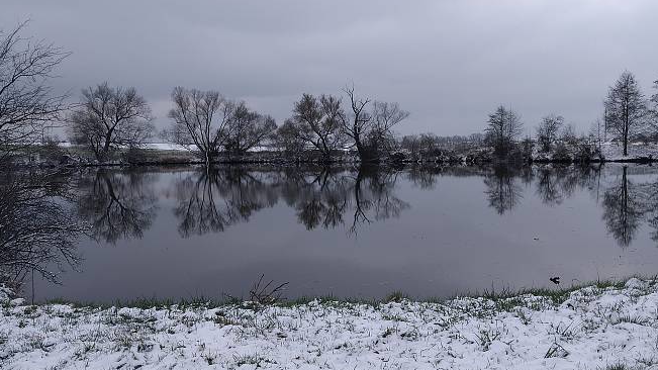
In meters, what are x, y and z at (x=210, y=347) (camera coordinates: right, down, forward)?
(-1.38, 1.90, 5.57)

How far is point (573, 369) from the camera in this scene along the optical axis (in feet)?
15.4

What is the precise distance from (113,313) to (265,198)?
19385 mm

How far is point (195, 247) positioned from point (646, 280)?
11.5m

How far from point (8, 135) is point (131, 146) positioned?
6101 centimetres

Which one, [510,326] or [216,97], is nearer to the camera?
[510,326]

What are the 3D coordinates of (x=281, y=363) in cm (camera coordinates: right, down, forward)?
(-51, 191, 508)

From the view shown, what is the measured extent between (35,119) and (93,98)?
2479 inches

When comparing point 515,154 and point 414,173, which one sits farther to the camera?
point 515,154

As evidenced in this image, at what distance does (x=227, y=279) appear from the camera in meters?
10.8

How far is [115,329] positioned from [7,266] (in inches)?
212

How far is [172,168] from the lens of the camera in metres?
61.5

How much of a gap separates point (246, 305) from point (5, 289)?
4682mm

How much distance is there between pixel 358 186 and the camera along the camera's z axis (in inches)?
1255

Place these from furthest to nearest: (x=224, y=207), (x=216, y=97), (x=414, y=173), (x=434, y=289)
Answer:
1. (x=216, y=97)
2. (x=414, y=173)
3. (x=224, y=207)
4. (x=434, y=289)

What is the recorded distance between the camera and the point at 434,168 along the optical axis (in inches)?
2057

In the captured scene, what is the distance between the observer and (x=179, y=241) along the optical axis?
51.2 ft

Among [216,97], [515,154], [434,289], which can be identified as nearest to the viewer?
[434,289]

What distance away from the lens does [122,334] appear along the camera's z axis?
6.04m

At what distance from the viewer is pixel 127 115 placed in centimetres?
6850

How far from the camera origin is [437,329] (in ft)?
19.7

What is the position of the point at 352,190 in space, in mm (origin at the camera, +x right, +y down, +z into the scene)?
(1433, 348, 29389)

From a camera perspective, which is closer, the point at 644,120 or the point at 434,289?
the point at 434,289
